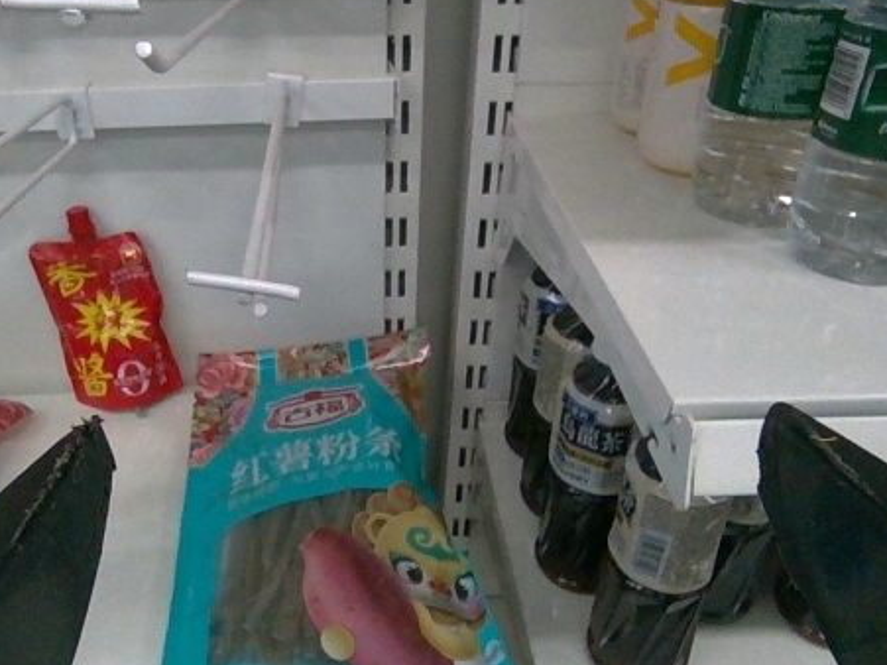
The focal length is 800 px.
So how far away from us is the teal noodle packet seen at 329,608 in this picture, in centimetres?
Roughly 44.4 centimetres.
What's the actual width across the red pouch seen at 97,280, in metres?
Roughly 0.085 metres.
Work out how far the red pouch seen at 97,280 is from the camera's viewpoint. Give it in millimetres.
Roughly 625 millimetres.
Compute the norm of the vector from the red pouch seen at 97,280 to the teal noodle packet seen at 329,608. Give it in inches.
Roughly 12.6 inches.
